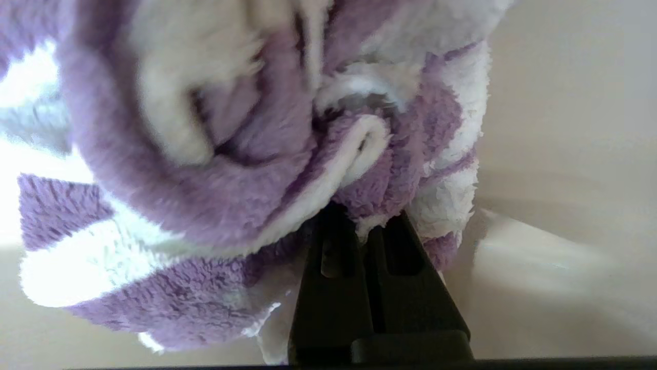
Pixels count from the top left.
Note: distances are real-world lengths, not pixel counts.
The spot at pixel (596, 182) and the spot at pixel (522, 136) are 2 inches apart.
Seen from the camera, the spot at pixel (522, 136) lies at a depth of 6 inches.
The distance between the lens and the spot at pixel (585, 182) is 6 inches.
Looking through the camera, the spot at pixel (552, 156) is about 6 inches away.
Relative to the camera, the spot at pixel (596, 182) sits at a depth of 6 inches.
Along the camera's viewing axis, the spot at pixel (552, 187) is 6 inches out.
